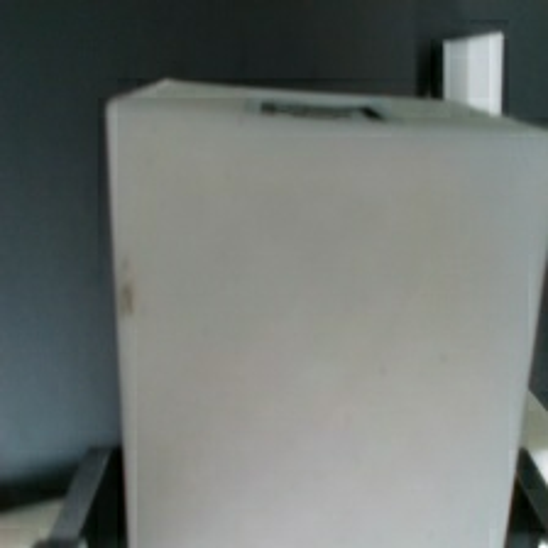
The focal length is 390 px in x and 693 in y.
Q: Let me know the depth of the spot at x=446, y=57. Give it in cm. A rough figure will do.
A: 25
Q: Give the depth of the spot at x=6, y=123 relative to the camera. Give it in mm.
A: 235
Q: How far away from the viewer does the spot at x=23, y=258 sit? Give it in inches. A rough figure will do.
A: 10
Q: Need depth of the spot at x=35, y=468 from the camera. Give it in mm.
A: 271
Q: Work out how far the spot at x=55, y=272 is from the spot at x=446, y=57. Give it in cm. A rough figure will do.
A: 26
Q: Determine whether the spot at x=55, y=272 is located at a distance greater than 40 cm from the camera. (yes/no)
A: no
